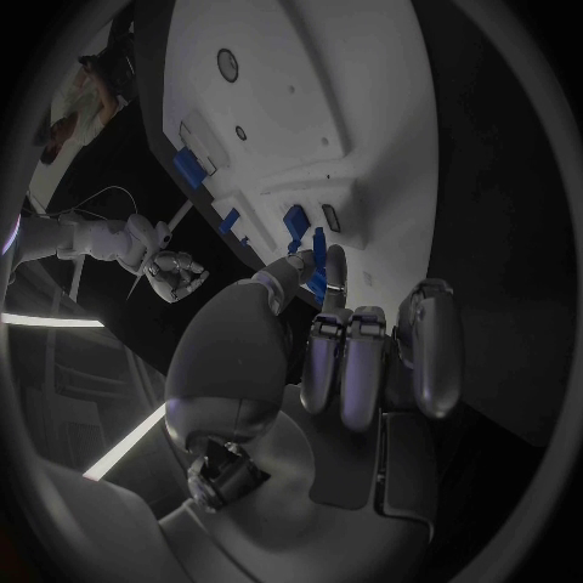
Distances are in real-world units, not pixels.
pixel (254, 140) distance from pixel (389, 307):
20.3 cm
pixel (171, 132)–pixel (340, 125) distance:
32.6 cm
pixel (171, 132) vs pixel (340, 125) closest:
pixel (340, 125)
